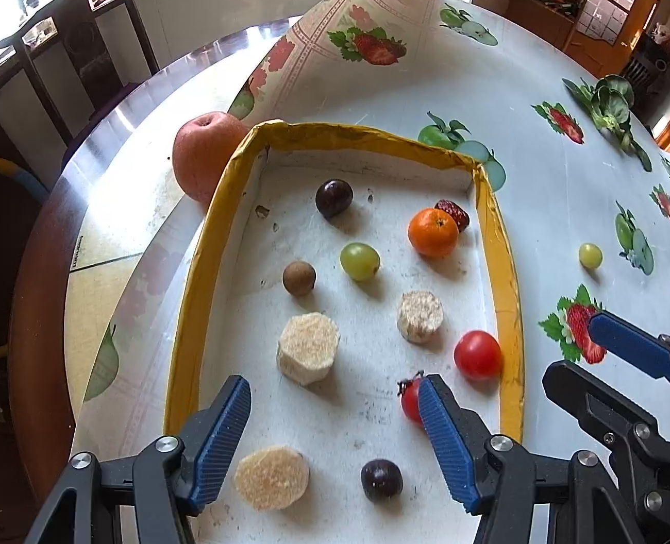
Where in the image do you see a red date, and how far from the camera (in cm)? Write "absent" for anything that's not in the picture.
<454, 211>, 23 centimeters
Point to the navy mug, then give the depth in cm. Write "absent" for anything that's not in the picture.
absent
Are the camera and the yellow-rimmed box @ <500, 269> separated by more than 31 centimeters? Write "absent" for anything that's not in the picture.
no
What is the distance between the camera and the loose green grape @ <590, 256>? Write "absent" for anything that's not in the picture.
Somewhere near 23 centimeters.
